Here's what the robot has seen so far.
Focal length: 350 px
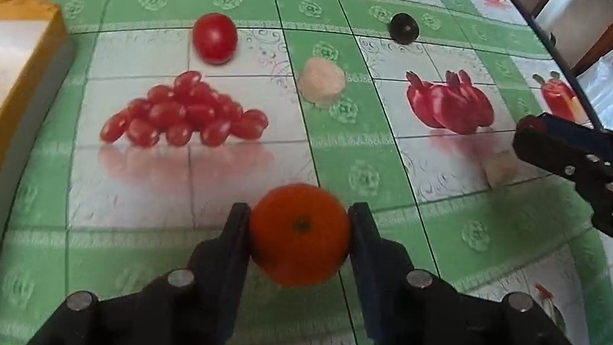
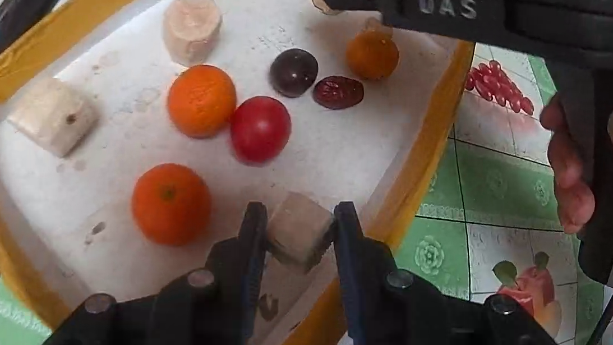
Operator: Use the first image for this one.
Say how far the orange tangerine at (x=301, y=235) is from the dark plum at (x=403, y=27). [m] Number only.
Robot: 0.216
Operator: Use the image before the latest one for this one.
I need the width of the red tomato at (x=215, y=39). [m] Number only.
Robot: 0.029
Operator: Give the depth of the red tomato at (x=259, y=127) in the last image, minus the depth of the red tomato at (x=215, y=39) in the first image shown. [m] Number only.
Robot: -0.042
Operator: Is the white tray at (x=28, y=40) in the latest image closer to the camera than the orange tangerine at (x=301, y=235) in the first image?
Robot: no
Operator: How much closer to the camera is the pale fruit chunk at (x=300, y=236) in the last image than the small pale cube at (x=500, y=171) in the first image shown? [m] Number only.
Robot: 0.112
